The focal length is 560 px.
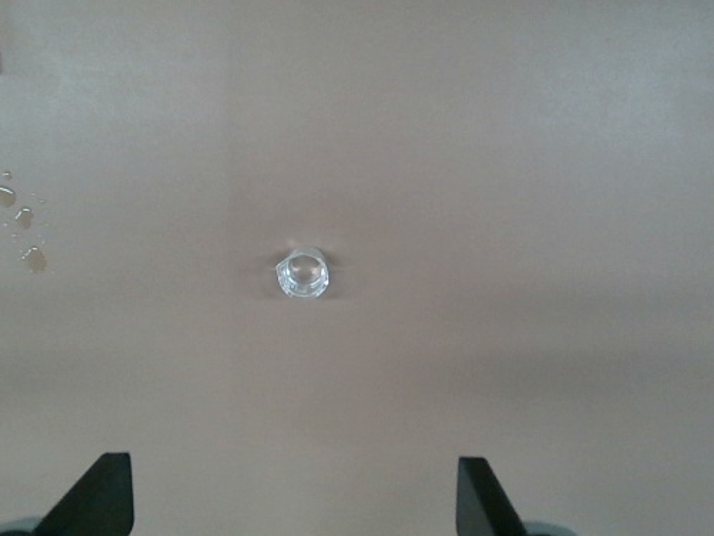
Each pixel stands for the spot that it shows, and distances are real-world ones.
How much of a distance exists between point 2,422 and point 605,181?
72.8 centimetres

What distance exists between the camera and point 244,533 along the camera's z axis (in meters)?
0.661

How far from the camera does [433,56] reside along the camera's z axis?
567 mm

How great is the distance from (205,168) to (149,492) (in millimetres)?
387

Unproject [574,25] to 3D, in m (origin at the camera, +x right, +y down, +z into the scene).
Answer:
(0.220, -0.247, 0.568)

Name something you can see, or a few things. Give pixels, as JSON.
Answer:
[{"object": "glass", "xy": [301, 274]}]

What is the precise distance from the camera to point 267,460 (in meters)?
0.645

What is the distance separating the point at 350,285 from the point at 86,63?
35.7 centimetres

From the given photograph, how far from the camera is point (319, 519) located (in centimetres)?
66.2

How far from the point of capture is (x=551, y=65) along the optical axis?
575mm

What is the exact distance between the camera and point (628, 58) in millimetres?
577

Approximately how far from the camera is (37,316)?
600mm

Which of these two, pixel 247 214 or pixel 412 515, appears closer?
pixel 247 214

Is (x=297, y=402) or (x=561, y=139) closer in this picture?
(x=561, y=139)

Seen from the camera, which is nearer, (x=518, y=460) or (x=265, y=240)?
(x=265, y=240)

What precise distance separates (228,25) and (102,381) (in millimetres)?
412

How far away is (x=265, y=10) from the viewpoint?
55.1 centimetres

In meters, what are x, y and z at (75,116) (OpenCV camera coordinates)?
(-0.292, -0.157, 0.561)
